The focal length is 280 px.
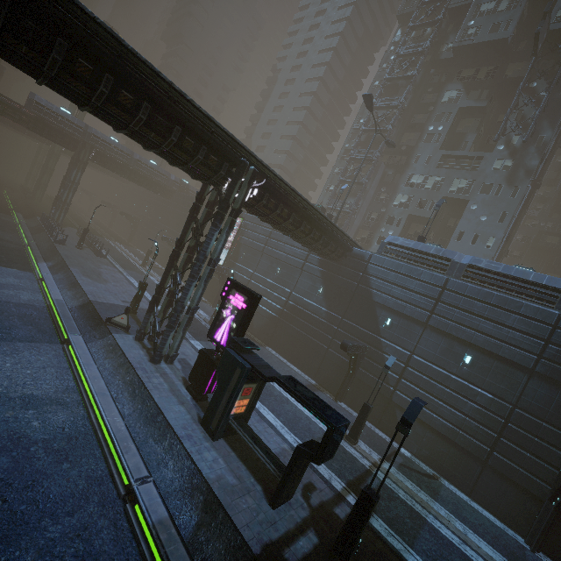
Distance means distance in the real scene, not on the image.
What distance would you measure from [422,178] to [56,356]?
4153cm

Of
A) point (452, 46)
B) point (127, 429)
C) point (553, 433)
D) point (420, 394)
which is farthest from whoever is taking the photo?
point (452, 46)

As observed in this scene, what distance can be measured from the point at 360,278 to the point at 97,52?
2073 cm

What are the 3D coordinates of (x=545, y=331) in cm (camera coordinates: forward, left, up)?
(1605, -1517, -293)

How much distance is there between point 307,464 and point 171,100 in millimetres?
15319

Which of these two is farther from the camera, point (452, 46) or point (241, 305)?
point (452, 46)

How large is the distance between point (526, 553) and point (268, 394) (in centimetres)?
1467

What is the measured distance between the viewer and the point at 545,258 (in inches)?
1881

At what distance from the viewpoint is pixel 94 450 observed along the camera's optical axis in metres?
10.1

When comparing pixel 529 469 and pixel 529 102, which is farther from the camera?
pixel 529 102

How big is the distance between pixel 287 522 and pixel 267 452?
2.25 metres

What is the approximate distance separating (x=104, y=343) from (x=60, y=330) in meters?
2.59

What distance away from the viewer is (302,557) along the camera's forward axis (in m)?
8.49

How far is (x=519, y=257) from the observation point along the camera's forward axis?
4884cm

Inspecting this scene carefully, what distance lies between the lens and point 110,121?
11258mm

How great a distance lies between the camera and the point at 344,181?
4119 centimetres

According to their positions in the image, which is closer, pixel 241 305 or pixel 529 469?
pixel 241 305

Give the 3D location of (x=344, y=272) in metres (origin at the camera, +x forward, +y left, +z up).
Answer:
(24.64, -5.58, 0.73)

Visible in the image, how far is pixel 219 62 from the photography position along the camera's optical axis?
2721 inches

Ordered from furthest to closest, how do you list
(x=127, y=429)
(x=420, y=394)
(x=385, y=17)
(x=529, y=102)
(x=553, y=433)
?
(x=385, y=17) → (x=529, y=102) → (x=420, y=394) → (x=553, y=433) → (x=127, y=429)

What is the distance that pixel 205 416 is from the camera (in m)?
12.2

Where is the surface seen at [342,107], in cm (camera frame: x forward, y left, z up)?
(6009, -1324, 3709)

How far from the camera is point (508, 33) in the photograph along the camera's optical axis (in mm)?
31875
